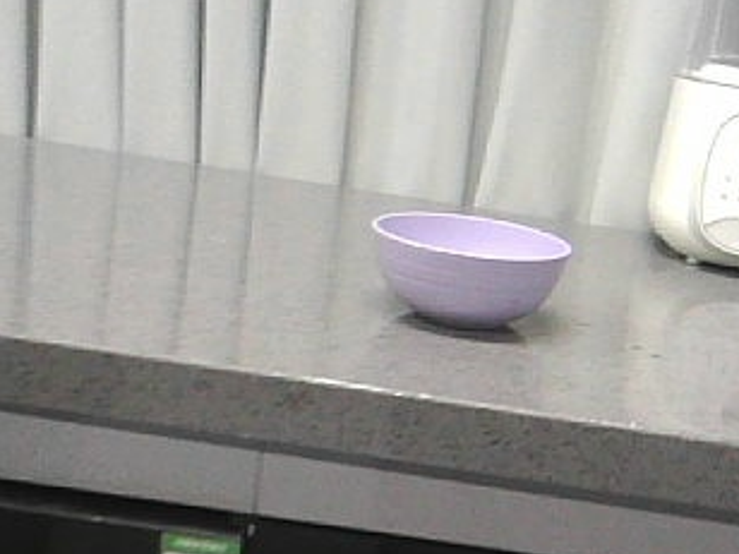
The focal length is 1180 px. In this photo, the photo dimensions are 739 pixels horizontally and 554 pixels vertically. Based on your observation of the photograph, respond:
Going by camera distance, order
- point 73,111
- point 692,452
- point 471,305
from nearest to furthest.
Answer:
1. point 692,452
2. point 471,305
3. point 73,111

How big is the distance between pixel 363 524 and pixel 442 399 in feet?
0.300

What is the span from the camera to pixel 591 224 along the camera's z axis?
4.103ft

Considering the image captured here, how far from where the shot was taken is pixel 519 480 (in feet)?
2.127

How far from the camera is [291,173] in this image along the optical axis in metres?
1.290

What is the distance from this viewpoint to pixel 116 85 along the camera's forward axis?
130.4 cm

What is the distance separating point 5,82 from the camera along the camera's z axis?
1327 mm

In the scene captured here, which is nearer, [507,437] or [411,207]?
[507,437]

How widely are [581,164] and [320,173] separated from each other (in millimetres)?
279

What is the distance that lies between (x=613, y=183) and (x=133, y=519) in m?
0.716

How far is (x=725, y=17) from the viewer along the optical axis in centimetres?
110.7

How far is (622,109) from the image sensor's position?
1.224 m

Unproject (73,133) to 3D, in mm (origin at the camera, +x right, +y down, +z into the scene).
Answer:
(-313, -151, 1322)

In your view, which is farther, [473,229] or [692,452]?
[473,229]

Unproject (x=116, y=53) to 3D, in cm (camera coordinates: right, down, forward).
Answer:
(-26.1, -23.1, 129.6)

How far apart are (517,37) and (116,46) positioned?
41.8cm

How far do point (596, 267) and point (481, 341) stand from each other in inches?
12.00

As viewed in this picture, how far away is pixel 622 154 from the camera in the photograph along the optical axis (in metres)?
1.231

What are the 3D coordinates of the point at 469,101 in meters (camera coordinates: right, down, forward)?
(0.104, -0.184, 1.256)

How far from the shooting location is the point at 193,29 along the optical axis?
1.278 meters

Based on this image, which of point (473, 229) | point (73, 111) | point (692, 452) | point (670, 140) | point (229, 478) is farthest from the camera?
point (73, 111)

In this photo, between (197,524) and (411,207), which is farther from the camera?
(411,207)

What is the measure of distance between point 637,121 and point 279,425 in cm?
69.3
